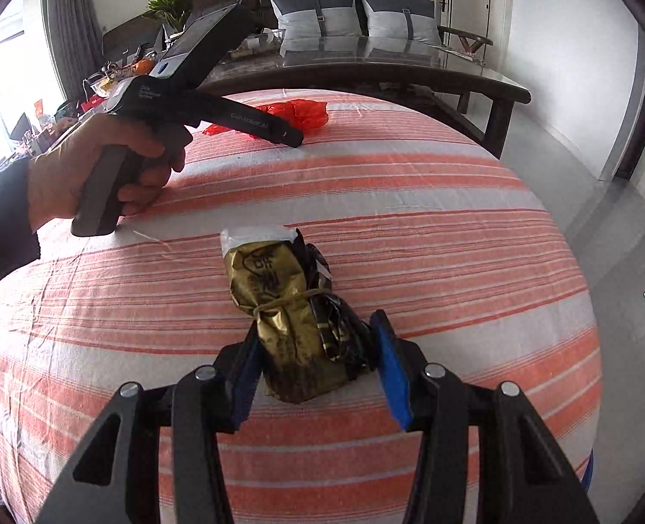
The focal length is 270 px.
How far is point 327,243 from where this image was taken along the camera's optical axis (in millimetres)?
158

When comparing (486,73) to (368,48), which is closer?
(486,73)

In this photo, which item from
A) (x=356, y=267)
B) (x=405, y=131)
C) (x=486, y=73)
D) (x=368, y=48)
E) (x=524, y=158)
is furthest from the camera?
(x=524, y=158)

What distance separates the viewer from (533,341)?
10.9cm

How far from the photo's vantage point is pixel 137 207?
0.181m

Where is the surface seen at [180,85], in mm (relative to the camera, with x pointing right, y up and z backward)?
(-96, 121, -132)

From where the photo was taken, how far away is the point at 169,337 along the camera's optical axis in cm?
12.2

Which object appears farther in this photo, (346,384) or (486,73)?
(486,73)

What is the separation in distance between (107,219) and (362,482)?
241 millimetres

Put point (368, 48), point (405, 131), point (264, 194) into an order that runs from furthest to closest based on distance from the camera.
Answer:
point (368, 48) > point (405, 131) > point (264, 194)

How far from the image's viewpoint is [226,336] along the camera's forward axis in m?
0.124

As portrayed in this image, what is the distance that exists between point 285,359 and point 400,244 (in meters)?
0.098

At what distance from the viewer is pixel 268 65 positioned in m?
0.397

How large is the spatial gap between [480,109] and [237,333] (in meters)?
2.254

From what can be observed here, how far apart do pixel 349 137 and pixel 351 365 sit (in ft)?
0.712

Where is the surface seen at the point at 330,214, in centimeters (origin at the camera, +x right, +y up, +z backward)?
(0.5, 3.2, -17.3)

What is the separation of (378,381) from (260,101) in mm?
384

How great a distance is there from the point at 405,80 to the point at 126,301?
536 mm

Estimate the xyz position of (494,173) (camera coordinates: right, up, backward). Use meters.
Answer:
(0.167, 0.085, -0.206)

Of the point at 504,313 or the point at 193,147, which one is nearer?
the point at 504,313

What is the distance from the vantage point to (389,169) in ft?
0.673

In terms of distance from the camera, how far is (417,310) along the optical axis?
12.8cm

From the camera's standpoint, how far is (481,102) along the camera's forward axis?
167.6 cm
